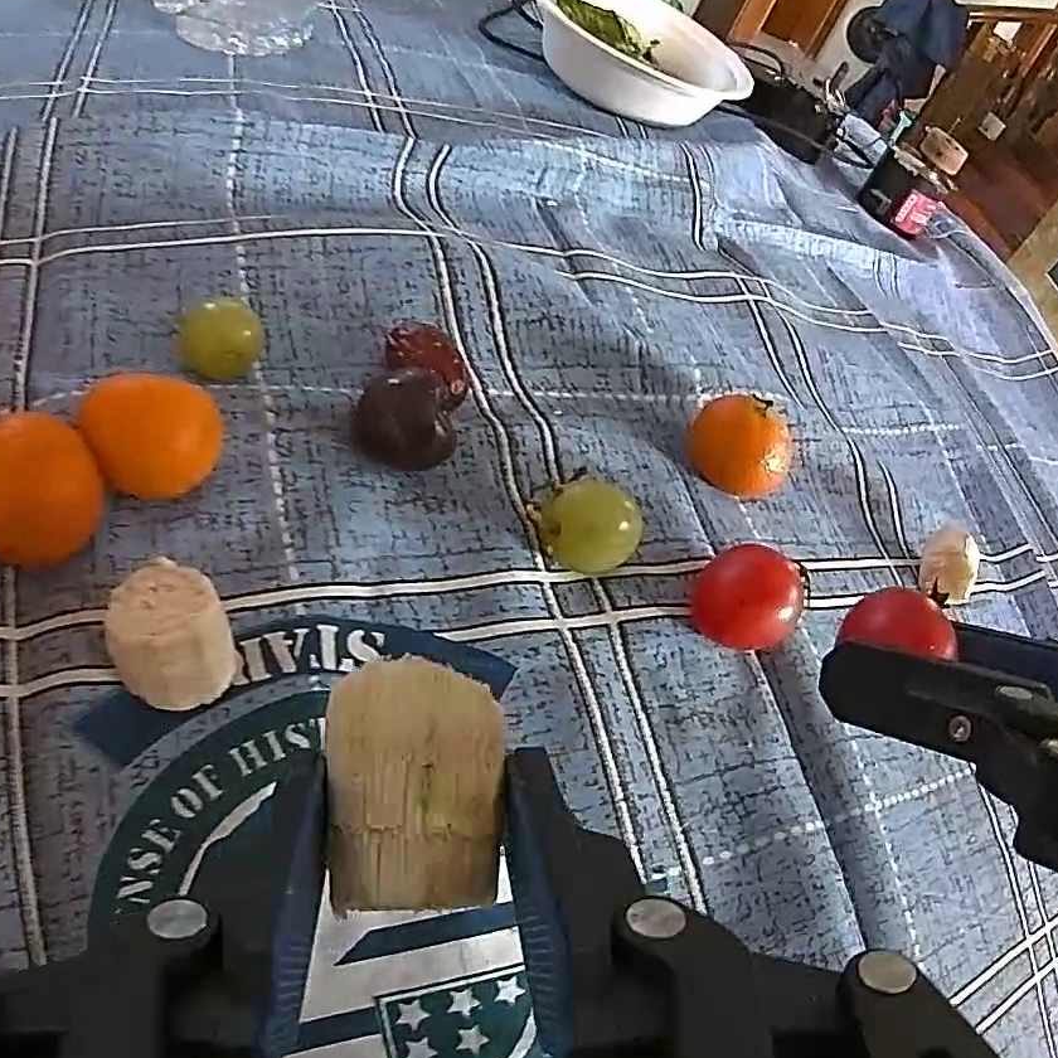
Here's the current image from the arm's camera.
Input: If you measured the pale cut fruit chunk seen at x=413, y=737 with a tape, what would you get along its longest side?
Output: It comes to about 3.7 centimetres.
